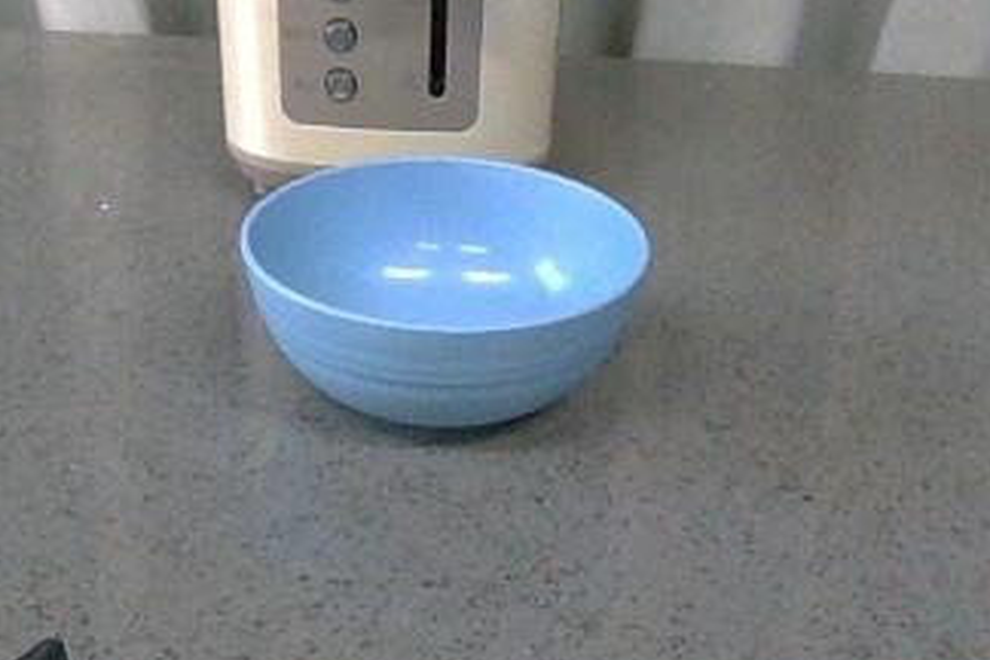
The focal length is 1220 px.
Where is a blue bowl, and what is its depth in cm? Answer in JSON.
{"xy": [447, 288], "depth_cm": 46.1}
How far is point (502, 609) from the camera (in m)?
0.33
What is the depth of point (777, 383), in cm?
43.9
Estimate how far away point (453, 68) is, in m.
0.51
